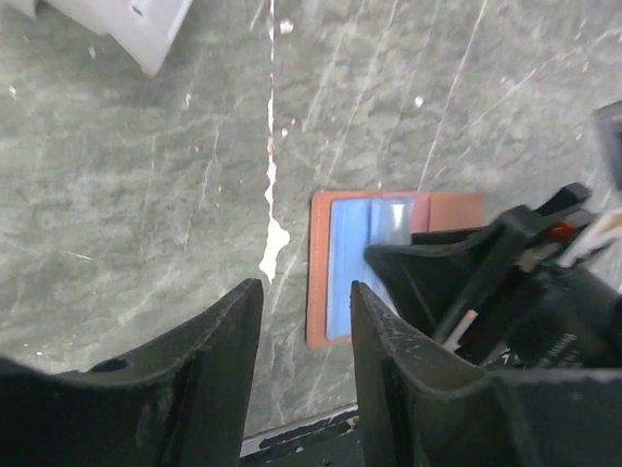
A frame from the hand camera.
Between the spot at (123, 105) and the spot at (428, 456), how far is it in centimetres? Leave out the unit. 21.2
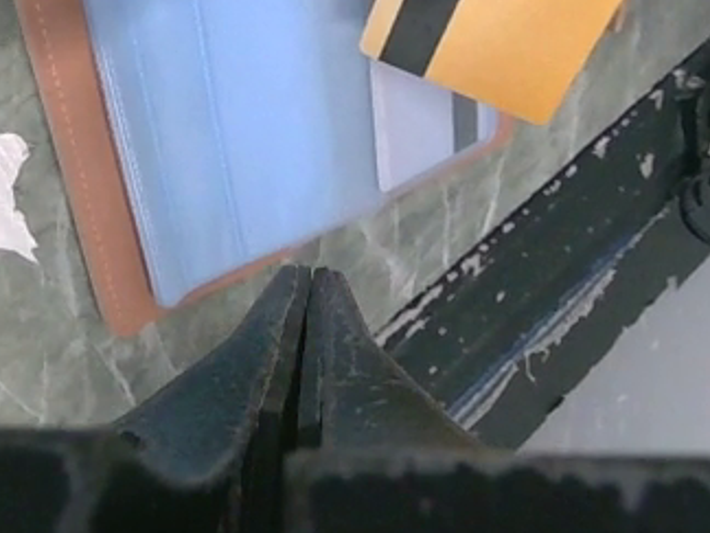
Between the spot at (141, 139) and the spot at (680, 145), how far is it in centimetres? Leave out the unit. 28.2
